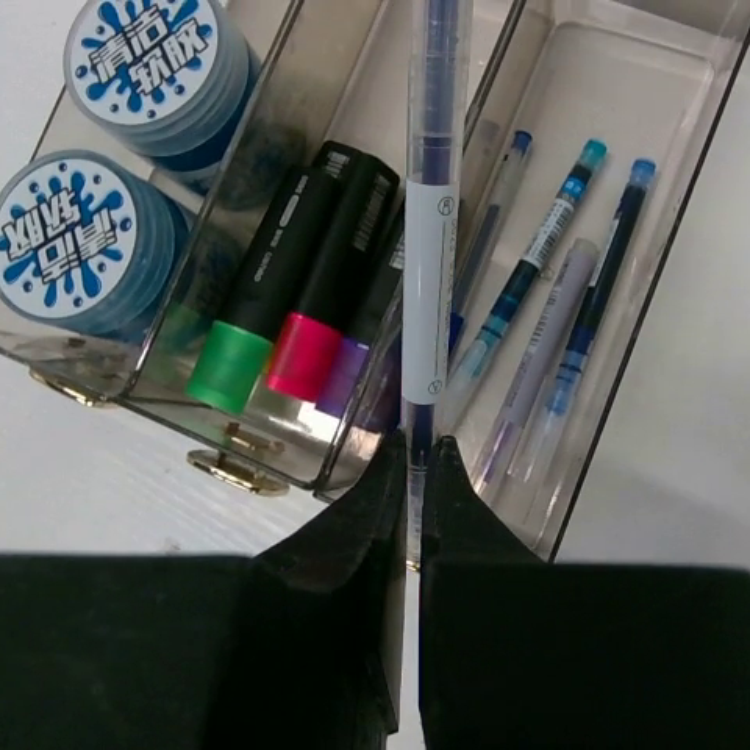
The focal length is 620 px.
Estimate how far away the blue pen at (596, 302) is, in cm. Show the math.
True span ≈ 14.8 cm
Edge pixels: (522, 488), (652, 163)
Span in pixels = √((652 − 522)² + (488 − 163)²) = 350 px
Distance from the camera = focal length × true span ÷ span in pixels = 620 × 14.8 ÷ 350 = 26.2 cm
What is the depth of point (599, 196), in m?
0.264
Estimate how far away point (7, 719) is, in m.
0.029
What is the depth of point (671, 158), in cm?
26.2
